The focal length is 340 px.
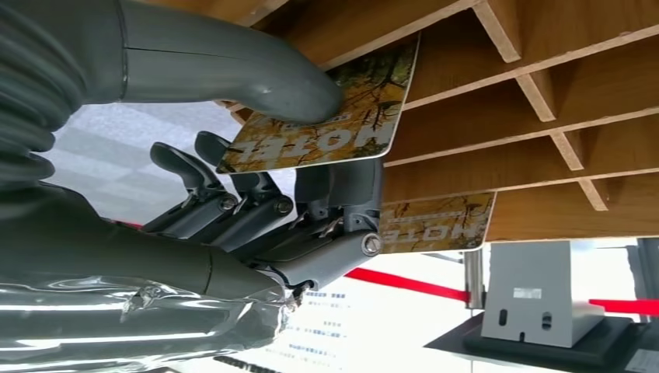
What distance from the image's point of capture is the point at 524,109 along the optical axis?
124 mm

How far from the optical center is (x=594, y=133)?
0.133 metres

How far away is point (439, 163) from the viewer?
0.544 feet

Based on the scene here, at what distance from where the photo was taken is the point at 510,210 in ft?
0.552

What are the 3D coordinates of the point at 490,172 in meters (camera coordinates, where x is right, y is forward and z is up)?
(0.073, 0.149, 0.008)

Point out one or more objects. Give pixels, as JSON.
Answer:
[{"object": "hotel card", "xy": [342, 138]}]

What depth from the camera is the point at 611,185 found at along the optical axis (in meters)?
0.147

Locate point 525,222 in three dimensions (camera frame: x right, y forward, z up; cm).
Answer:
(9.6, 16.2, -1.5)

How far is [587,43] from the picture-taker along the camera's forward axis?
0.298 feet

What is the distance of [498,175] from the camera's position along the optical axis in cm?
14.7

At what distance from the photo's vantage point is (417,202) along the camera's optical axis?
16.6cm
